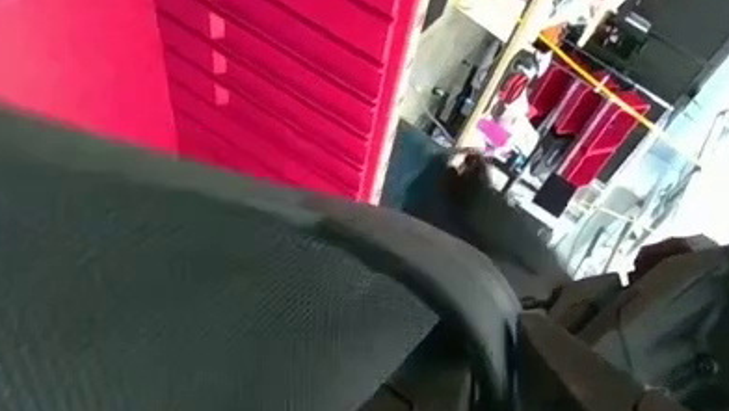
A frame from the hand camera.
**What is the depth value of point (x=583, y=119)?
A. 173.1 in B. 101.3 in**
A

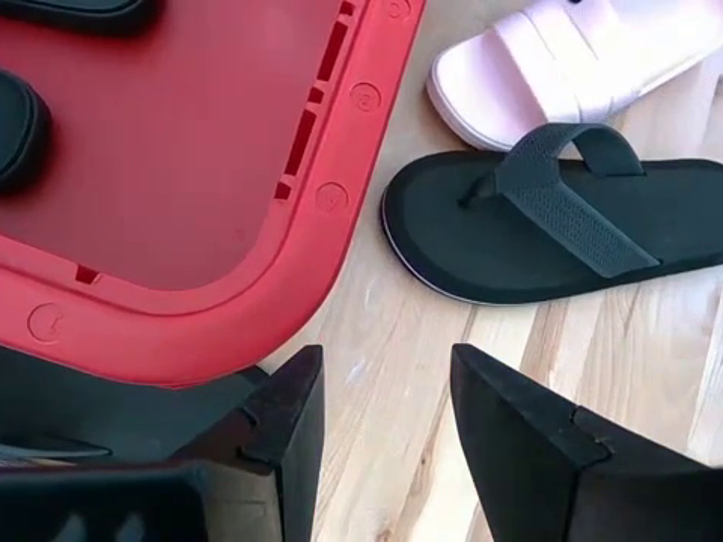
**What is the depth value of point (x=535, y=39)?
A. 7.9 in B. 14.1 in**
B

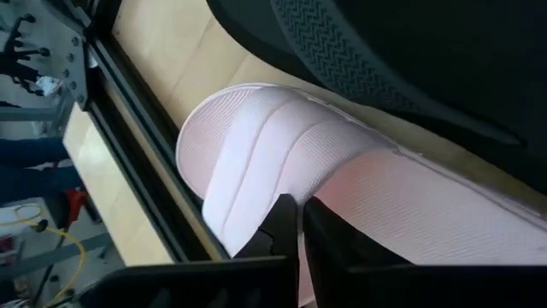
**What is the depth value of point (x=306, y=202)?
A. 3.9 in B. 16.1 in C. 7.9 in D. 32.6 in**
A

